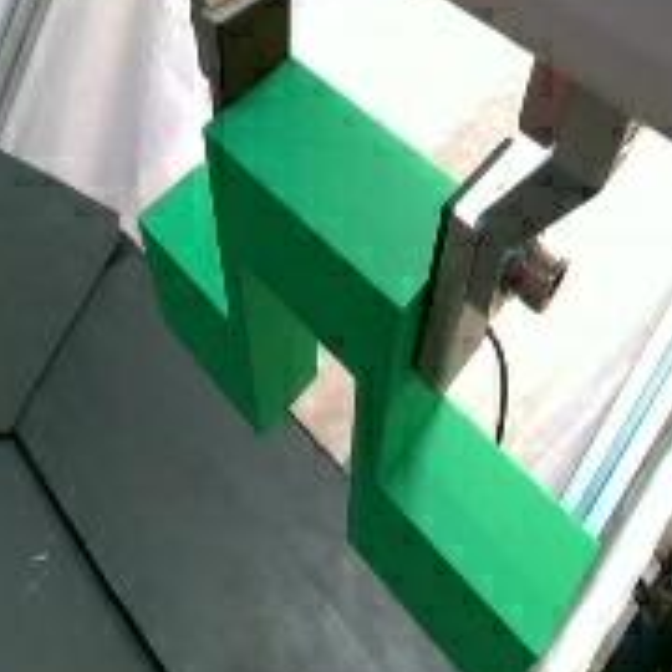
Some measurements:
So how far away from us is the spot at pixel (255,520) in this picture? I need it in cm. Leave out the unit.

49.5

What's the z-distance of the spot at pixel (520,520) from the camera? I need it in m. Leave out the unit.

0.146

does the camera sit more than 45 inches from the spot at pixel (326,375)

Nope.

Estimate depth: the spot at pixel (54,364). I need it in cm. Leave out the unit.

56.4

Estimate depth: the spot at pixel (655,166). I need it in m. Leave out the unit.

0.556

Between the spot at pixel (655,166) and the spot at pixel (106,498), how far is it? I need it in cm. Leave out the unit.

54.4

